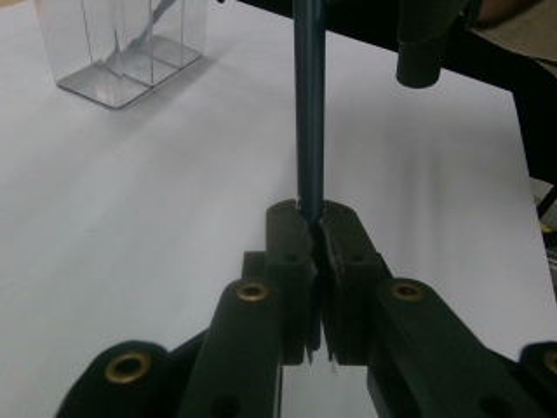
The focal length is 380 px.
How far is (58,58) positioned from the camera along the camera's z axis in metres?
0.258

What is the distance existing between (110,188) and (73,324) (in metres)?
0.085

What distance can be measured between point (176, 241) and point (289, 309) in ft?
0.463

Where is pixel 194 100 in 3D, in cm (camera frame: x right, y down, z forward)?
(-6.8, -8.7, 30.1)

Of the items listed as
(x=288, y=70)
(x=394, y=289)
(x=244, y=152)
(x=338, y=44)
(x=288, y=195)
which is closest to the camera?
(x=394, y=289)

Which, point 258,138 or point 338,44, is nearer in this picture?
point 258,138

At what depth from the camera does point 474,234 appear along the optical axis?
258 millimetres

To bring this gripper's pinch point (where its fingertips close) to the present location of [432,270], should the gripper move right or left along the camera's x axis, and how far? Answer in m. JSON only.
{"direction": "right", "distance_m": 0.084}

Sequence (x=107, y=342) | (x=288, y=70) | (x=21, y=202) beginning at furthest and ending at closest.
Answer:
(x=288, y=70) → (x=21, y=202) → (x=107, y=342)

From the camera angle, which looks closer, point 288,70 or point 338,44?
point 288,70

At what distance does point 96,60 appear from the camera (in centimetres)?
25.0

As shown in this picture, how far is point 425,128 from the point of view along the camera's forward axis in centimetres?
34.5

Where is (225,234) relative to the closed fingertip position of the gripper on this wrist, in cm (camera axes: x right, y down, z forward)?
(-3.9, 0.8, 10.2)

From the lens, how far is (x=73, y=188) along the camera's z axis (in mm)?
213

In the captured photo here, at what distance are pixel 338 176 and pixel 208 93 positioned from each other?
13.2 centimetres

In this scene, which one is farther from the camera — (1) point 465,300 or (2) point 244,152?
(2) point 244,152

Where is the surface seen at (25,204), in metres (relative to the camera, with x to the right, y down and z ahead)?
(-0.136, -0.002, 0.199)

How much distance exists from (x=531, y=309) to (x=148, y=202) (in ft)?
0.761

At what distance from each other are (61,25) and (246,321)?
0.263 meters

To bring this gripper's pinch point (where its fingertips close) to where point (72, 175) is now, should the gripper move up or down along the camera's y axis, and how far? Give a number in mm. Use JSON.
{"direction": "up", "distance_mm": 27}

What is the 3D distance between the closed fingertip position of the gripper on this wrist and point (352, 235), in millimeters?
29

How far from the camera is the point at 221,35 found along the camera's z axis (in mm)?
393

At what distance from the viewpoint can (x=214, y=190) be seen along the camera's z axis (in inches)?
9.32

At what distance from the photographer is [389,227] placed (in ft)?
0.806

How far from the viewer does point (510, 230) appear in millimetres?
268

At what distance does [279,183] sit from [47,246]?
13.9cm

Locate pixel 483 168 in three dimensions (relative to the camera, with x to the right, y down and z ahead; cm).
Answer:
(17.1, -3.4, 31.7)
